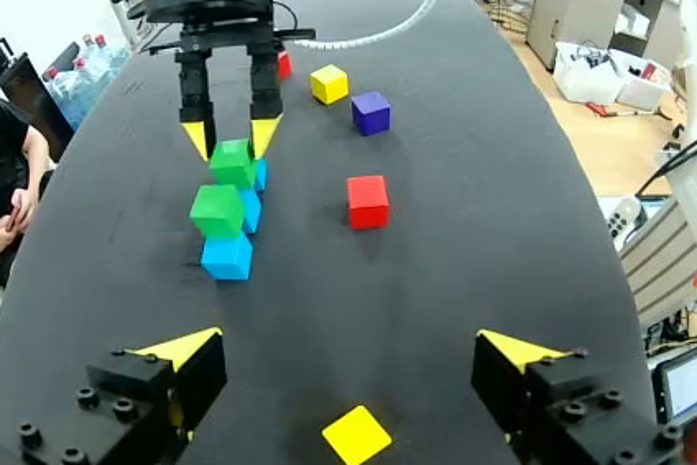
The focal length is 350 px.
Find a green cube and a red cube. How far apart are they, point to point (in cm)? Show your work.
Green cube: pixel (217, 211), depth ≈ 23.6 cm
Red cube: pixel (367, 193), depth ≈ 27.3 cm
Difference in the image plane ≈ 10.9 cm
Depth difference = 27.3 − 23.6 = 3.7 cm
Distance = √(difference in the image plane² + depth difference²) = √(10.9² + 3.7²) = 11.5 cm
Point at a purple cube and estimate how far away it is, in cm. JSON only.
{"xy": [370, 107], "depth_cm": 33.2}
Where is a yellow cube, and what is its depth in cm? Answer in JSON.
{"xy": [355, 436], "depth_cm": 17.2}
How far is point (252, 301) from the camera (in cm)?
25.7
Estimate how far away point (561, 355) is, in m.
0.072
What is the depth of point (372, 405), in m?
0.208
